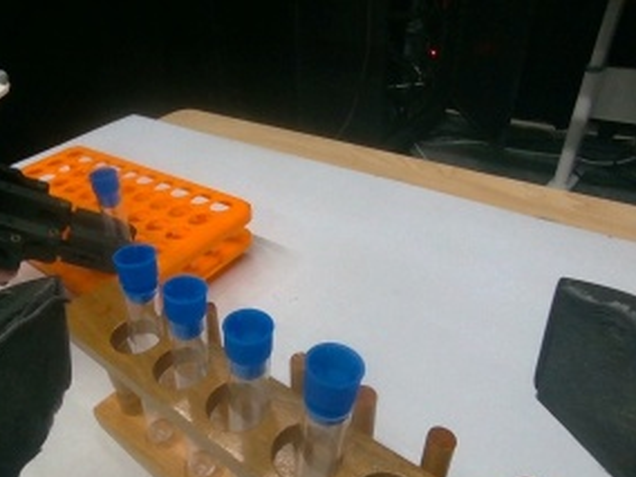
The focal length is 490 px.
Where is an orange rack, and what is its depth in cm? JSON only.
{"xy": [189, 218], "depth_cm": 36.0}
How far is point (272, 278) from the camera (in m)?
0.370
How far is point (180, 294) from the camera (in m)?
0.175
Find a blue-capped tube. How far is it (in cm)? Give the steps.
Pixel: (334, 363)
Endpoints: (304, 412), (351, 417)
Apparent span = √((351 - 304)² + (417 - 412)²) = 47 px
Physical span ≈ 1.3 cm
Distance from the camera = focal length × physical span / apparent span = 490 × 1.3 / 47 = 13.6 cm
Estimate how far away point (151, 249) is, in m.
0.187
